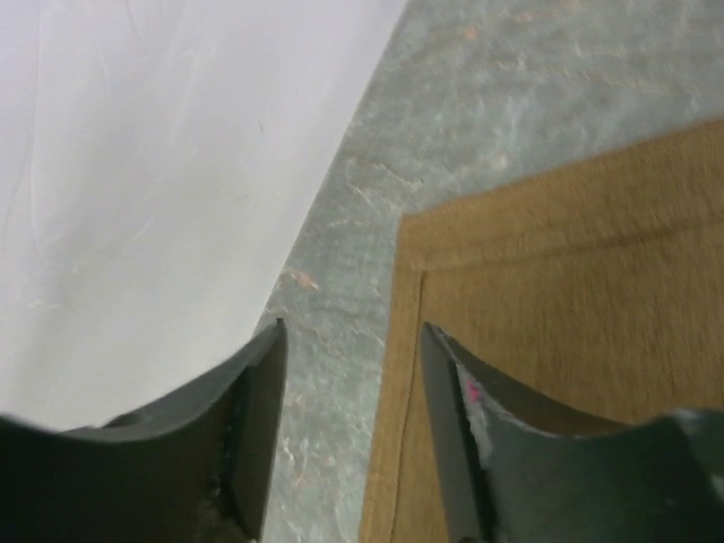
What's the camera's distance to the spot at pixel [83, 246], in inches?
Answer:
15.3 in
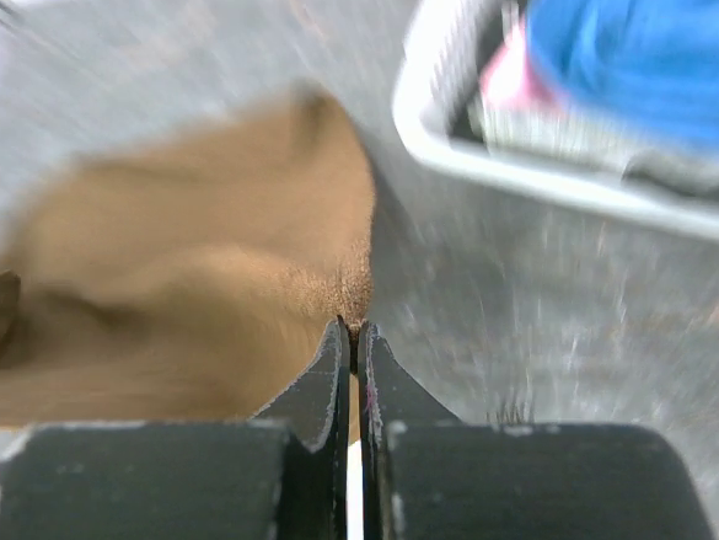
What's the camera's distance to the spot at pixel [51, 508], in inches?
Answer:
1.2 in
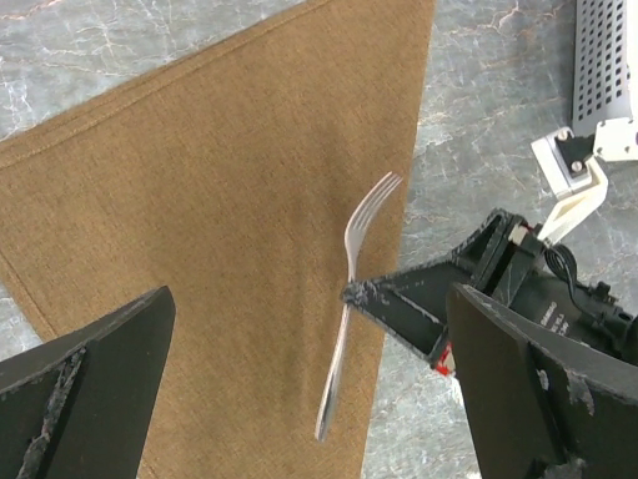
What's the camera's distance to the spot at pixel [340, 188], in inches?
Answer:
16.0 in
